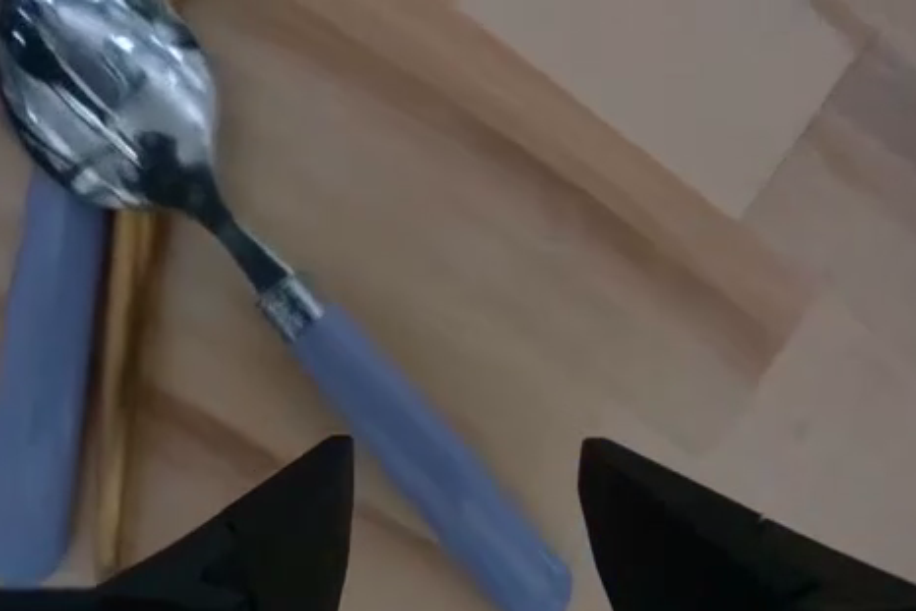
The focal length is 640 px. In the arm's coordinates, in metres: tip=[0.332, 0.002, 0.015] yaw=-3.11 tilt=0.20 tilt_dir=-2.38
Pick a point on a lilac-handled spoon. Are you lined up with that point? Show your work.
Lilac-handled spoon: pixel (274, 305)
Where the gripper would land: (450, 427)
Offset right in the picture ≈ -0.034 m
Offset up in the picture ≈ 0.026 m
Picture right, in the arm's axes = (cos(yaw), sin(yaw)) = (cos(-3.11), sin(-3.11)) = (-1.000, -0.032)
Picture up, in the arm's axes = (-sin(yaw), cos(yaw)) = (0.032, -1.000)
Move = offset right × picture right + offset up × picture up = -0.034 × (-1.000, -0.032) + 0.026 × (0.032, -1.000) = (0.035, -0.025) m
Goal = tip + move = (0.332, 0.002) + (0.035, -0.025) = (0.367, -0.023) m
Distance to move = √(0.035² + (-0.025)²) = 0.043 m
Lined up (within 0.02 m)? 0.043 ≥ 0.02, so no
